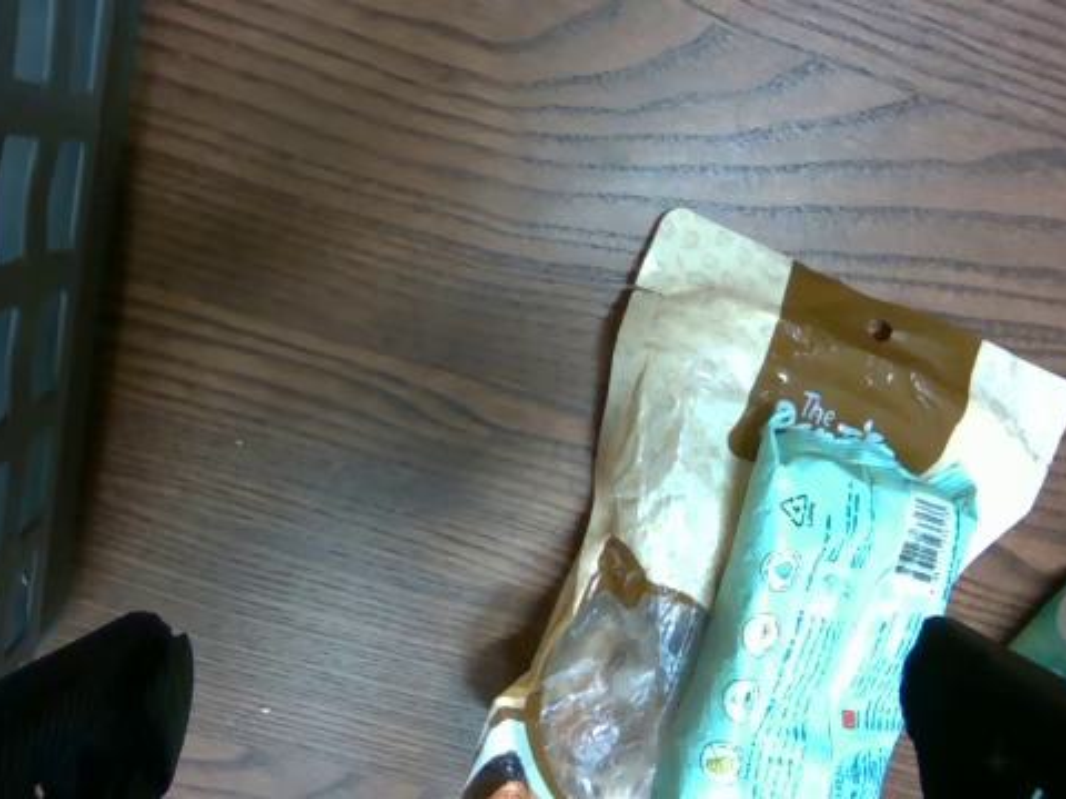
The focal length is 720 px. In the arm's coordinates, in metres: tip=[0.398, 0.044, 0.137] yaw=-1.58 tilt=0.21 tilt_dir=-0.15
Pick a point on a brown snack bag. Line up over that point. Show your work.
Brown snack bag: at (700, 444)
Spot straight below the gripper: (507, 394)
Gap right in the image ≈ 0.057 m
Gap up in the image ≈ -0.008 m
Image right, in the arm's axes = (cos(yaw), sin(yaw)) = (cos(-1.58), sin(-1.58)) = (-0.009, -1.000)
Image up, in the arm's axes = (-sin(yaw), cos(yaw)) = (1.000, -0.009)
Move = gap right × image right + gap up × image up = 0.057 × (-0.009, -1.000) + (-0.008) × (1.000, -0.009) = (-0.009, -0.057) m
New position = tip + move = (0.398, 0.044) + (-0.009, -0.057) = (0.389, -0.013) m
Distance to move = √((-0.009)² + (-0.057)²) = 0.058 m
Lined up before the move (within 0.02 m)? 0.058 ≥ 0.02, so no
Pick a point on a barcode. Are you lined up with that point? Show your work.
Barcode: at (929, 533)
Spot straight below the gripper: (507, 394)
Gap right in the image ≈ 0.125 m
Gap up in the image ≈ -0.034 m
Image right, in the arm's axes = (cos(yaw), sin(yaw)) = (cos(-1.58), sin(-1.58)) = (-0.009, -1.000)
Image up, in the arm's axes = (-sin(yaw), cos(yaw)) = (1.000, -0.009)
Move = gap right × image right + gap up × image up = 0.125 × (-0.009, -1.000) + (-0.034) × (1.000, -0.009) = (-0.035, -0.125) m
New position = tip + move = (0.398, 0.044) + (-0.035, -0.125) = (0.363, -0.081) m
Distance to move = √((-0.035)² + (-0.125)²) = 0.130 m
Lined up (within 0.02 m)? 0.130 ≥ 0.02, so no
